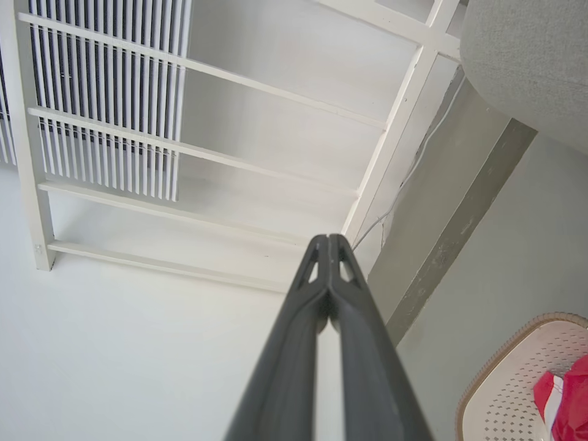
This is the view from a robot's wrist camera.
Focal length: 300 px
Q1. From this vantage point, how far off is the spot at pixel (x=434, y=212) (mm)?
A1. 720

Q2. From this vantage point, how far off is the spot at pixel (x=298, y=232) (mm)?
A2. 1093

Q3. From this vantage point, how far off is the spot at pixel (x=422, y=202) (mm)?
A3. 794

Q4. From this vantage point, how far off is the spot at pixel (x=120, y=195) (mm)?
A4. 881

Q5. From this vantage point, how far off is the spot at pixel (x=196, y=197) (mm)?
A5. 1006

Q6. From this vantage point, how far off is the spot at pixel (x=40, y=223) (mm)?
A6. 831

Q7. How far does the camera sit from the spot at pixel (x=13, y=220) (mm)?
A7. 903

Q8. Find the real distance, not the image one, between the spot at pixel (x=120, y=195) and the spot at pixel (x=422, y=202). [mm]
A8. 846

